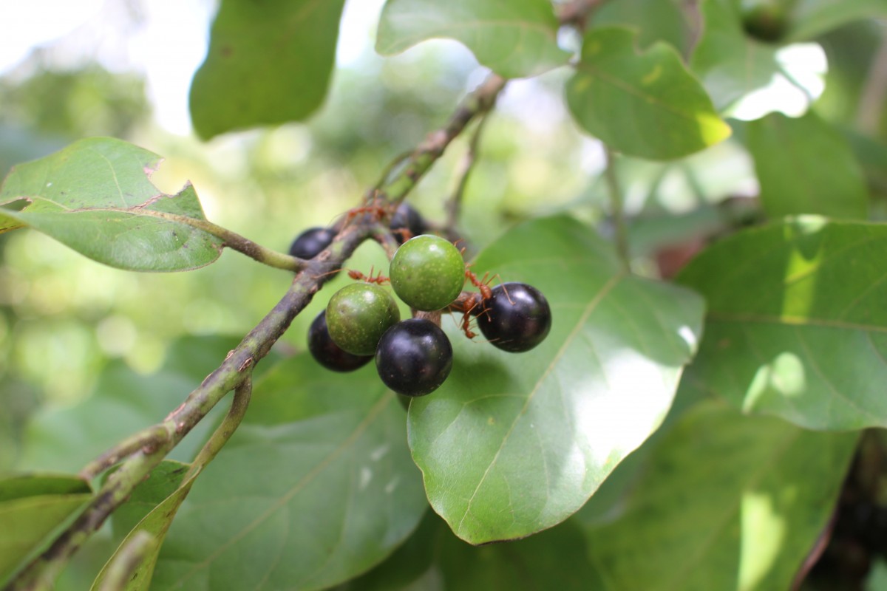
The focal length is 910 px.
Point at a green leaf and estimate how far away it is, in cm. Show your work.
Pixel: (554, 388)
Edges: (453, 529), (629, 276)
Apparent size = √((629 - 453)² + (529 - 276)²) = 308 px
Real size ≈ 4.8 cm
Depth = focal length × real size / apparent size = 910 × 4.8 / 308 = 14.2 cm
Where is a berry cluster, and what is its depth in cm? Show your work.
Pixel: (424, 292)
Edges: (314, 319), (550, 310)
Apparent size = √((550 - 314)² + (319 - 310)²) = 236 px
Real size ≈ 3.4 cm
Depth = focal length × real size / apparent size = 910 × 3.4 / 236 = 13.1 cm
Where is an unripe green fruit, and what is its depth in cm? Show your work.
Pixel: (427, 272)
Edges: (417, 236), (438, 309)
Apparent size = √((438 - 417)² + (309 - 236)²) = 76 px
Real size ≈ 1.1 cm
Depth = focal length × real size / apparent size = 910 × 1.1 / 76 = 13.2 cm
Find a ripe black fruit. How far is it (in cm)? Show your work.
Pixel: (414, 357)
Edges: (394, 390), (434, 324)
Apparent size = √((434 - 394)² + (390 - 324)²) = 77 px
Real size ≈ 1.1 cm
Depth = focal length × real size / apparent size = 910 × 1.1 / 77 = 13.0 cm
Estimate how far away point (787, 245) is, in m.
0.174
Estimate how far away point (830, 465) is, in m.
0.193
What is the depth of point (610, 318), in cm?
16.1
